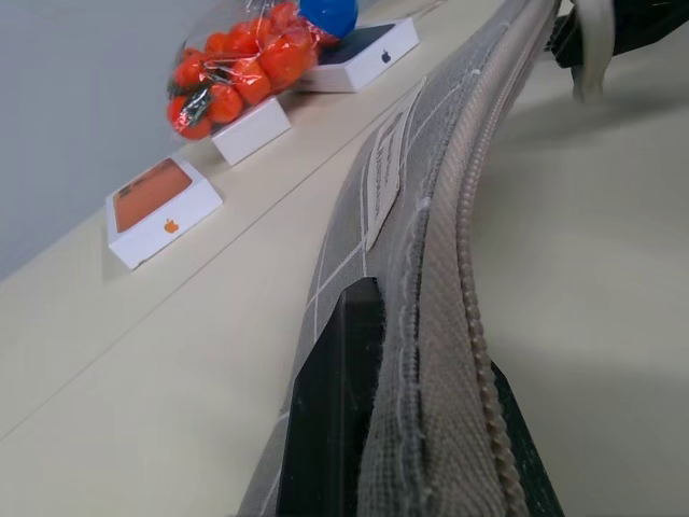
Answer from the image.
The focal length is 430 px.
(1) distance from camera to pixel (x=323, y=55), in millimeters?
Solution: 445 millimeters.
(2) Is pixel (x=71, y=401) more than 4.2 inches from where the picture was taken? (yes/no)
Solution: Yes.
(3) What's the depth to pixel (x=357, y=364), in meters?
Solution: 0.065 meters.
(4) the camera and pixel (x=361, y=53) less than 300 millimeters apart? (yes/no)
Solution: No.
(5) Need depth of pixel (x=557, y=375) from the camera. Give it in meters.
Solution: 0.119 meters.
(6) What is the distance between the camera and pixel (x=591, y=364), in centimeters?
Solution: 11.6 centimeters.
